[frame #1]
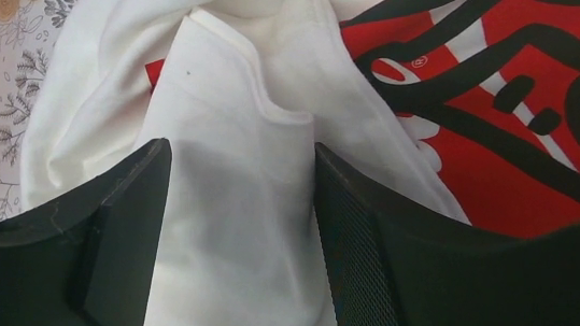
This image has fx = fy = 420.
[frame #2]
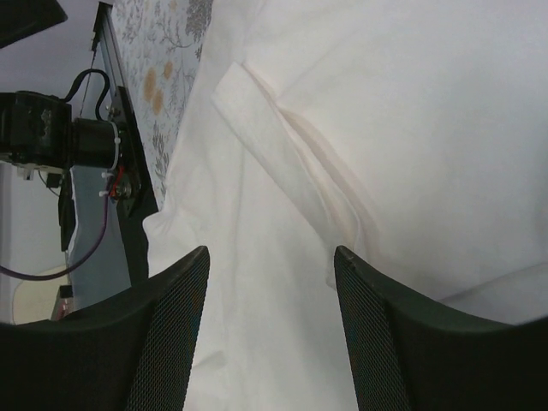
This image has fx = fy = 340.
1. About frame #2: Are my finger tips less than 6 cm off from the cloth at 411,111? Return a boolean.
false
